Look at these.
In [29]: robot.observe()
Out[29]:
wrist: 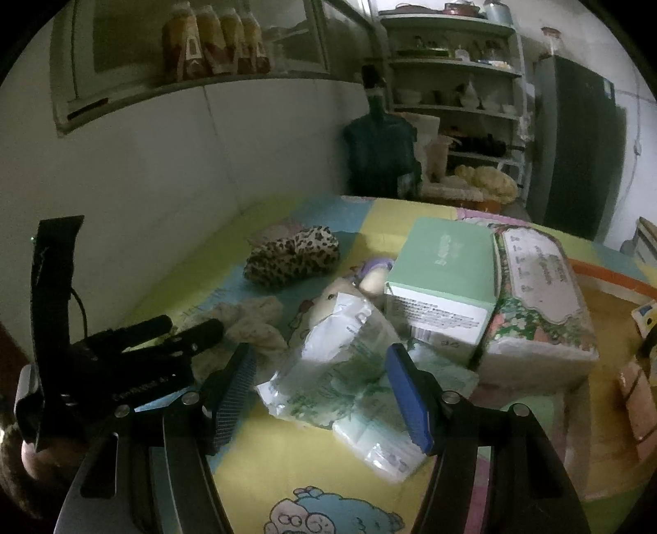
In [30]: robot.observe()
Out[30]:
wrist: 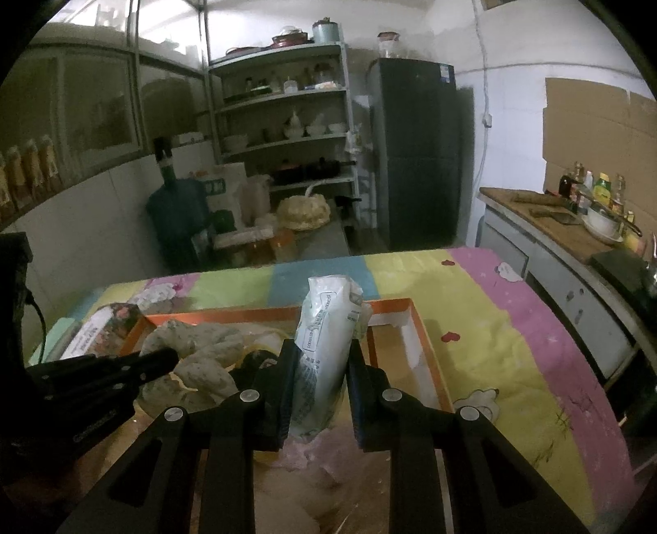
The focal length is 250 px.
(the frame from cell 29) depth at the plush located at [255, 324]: 174 mm.
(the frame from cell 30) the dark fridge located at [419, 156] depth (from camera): 1515 mm.
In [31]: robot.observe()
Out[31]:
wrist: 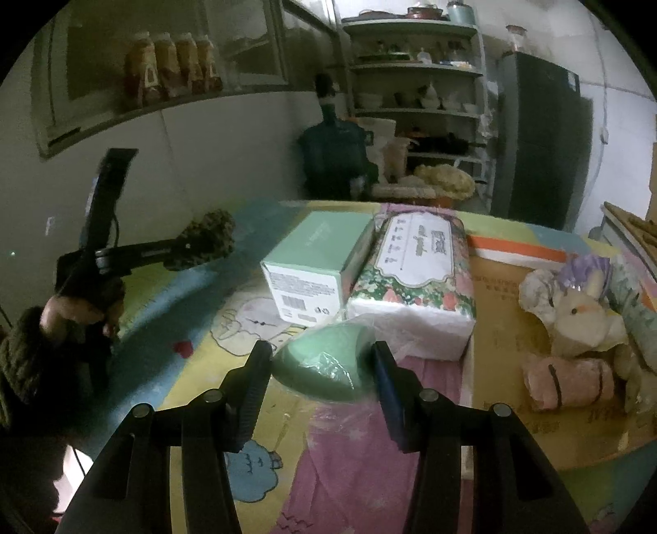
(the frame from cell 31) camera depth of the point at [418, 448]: 61 mm.
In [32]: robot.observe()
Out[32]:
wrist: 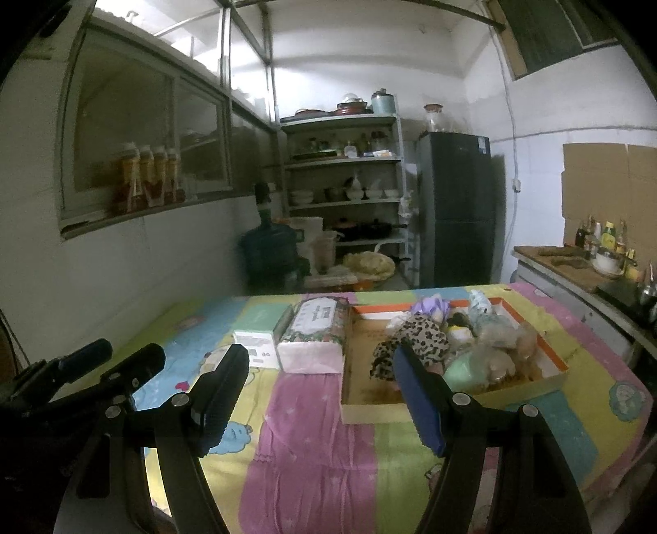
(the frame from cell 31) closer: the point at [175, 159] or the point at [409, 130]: The point at [175, 159].
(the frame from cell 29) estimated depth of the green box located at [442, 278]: 133 mm.
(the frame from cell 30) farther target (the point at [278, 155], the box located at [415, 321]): The point at [278, 155].
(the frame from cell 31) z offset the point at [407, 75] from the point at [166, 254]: 1221 mm.
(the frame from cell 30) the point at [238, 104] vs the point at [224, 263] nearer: The point at [224, 263].
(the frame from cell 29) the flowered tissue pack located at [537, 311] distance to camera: 107 mm.
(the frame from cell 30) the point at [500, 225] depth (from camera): 787 mm.
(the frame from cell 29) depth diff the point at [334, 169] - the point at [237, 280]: 538 mm.
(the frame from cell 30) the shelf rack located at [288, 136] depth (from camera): 1596 mm.
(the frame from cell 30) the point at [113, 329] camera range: 197 mm.
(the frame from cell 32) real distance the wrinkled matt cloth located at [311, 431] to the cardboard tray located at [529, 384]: 251 mm.
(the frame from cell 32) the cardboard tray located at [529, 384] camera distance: 193 mm.
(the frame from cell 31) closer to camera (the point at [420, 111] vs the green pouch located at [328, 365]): The green pouch located at [328, 365].
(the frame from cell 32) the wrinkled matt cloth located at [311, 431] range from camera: 239 mm.
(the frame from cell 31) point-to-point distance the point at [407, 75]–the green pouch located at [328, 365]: 2169 mm.
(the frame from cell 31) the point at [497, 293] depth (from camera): 205 mm.
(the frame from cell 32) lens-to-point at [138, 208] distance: 490 mm.
